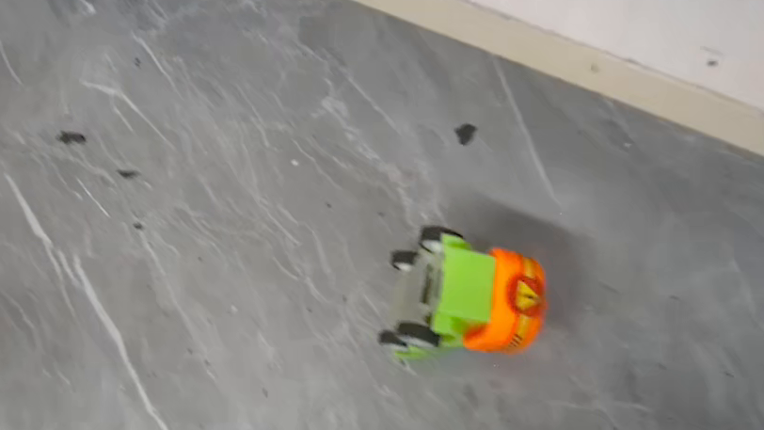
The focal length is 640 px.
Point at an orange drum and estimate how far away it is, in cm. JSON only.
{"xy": [519, 291], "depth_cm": 16.8}
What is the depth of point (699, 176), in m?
0.214
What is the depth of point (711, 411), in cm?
19.8
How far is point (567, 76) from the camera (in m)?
0.166
